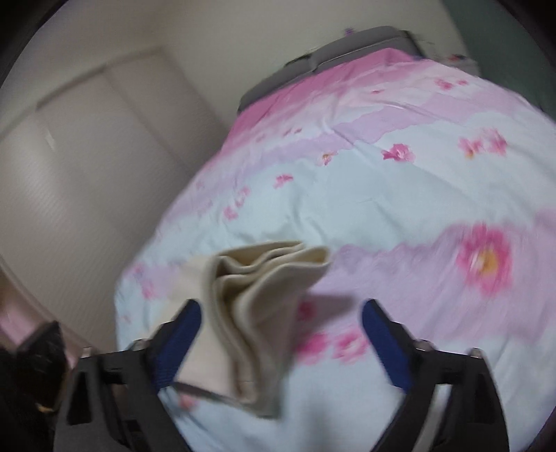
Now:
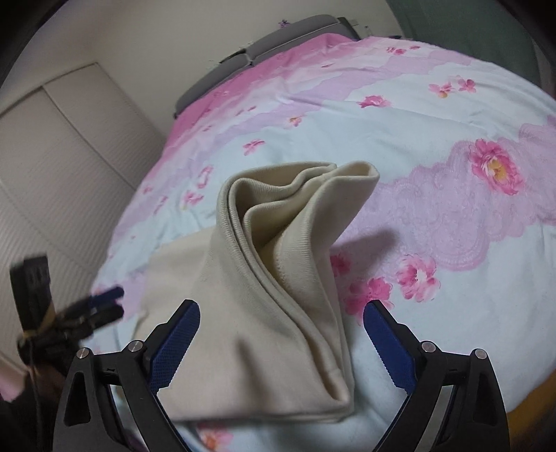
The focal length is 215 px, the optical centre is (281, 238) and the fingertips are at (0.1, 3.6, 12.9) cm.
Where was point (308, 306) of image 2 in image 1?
[249, 341]
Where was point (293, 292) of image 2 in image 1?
[241, 331]
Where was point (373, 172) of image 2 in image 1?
[328, 259]
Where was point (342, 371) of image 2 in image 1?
[259, 384]
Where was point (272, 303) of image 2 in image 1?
[222, 335]
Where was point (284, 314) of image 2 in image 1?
[228, 343]
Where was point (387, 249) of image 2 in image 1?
[341, 313]
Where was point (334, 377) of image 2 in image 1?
[248, 385]
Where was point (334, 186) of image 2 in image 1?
[284, 270]
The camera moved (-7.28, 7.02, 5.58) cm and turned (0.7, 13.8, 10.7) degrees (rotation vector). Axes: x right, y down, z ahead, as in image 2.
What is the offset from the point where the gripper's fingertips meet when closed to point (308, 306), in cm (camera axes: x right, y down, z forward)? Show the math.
Same point in image 1: (249, 341)
Lens distortion: small
With the camera's turn undone = (249, 341) rotated by (-0.7, -13.8, -10.7) degrees = (215, 360)
Parallax in x = 215 - 308 = -93 px
Pixels from centre = 215 - 281 = -66 px
Depth = (focal length * move right - pixels from centre * move ahead) / parallax = (215 * (-7.28) - (-66) * 5.58) / (-93) = (-1565.2 - (-368.28)) / (-93) = -1196.92 / (-93) = 12.9 cm
Right of the camera ≈ 1.7 cm
Down from the camera ≈ 4.3 cm
From the fingertips = (right, down, depth) - fingertips = (1.7, 4.3, 12.9) - (0.1, 3.6, 12.9) = (1.6, 0.7, 0.0) cm
Between the fingers? yes
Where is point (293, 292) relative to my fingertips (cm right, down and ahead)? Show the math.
Same point in image 1: (241, 331)
Lens distortion: small
With the camera's turn undone = (241, 331) rotated by (-0.7, -13.8, -10.7) degrees = (204, 352)
Parallax in x = 204 - 293 = -89 px
Pixels from centre = 204 - 281 = -77 px
Depth = (focal length * move right - pixels from centre * move ahead) / parallax = (215 * (-7.28) - (-77) * 5.58) / (-89) = (-1565.2 - (-429.66)) / (-89) = -1135.54 / (-89) = 12.8 cm
Right of the camera = (x - centre x) * depth / focal length = (293 - 281) * 12.8 / 215 = 0.7 cm
Down from the camera = (y - centre y) * depth / focal length = (292 - 238) * 12.8 / 215 = 3.2 cm
From the fingertips = (right, down, depth) - fingertips = (0.7, 3.2, 12.8) - (0.1, 3.6, 12.9) = (0.6, -0.4, -0.1) cm
Between the fingers? yes
